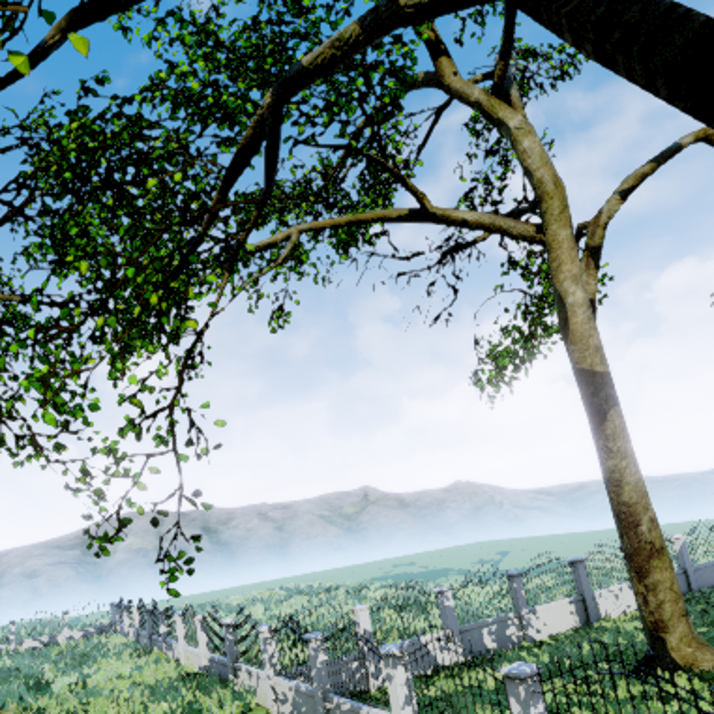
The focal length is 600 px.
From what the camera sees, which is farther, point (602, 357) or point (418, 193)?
point (418, 193)

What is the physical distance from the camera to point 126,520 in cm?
795

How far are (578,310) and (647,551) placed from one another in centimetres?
657

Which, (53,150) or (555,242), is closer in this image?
(53,150)

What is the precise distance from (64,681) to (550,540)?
213 feet

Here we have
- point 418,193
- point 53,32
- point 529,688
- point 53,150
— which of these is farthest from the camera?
point 418,193

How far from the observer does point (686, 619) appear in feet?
51.2

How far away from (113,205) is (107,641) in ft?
98.8

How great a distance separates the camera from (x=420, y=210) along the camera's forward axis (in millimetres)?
20831

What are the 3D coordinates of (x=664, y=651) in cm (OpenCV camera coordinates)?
(770, 758, 1540)

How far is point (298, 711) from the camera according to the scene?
14.1 meters

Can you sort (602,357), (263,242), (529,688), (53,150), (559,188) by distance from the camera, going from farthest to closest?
1. (263,242)
2. (559,188)
3. (602,357)
4. (53,150)
5. (529,688)

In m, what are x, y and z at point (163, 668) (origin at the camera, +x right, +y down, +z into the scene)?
(-8.41, 13.49, 23.57)

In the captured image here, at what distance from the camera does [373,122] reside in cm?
1740

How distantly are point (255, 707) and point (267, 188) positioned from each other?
587 inches

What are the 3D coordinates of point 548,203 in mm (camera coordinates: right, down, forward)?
(5157, -4113, 18359)

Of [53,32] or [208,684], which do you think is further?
[208,684]

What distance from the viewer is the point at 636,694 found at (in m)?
13.8

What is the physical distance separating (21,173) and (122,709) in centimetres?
1552

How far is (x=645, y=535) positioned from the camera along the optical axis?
15.9 meters

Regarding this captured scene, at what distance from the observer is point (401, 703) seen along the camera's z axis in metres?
10.4

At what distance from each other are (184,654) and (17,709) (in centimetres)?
706

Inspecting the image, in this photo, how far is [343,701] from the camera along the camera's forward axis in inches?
482
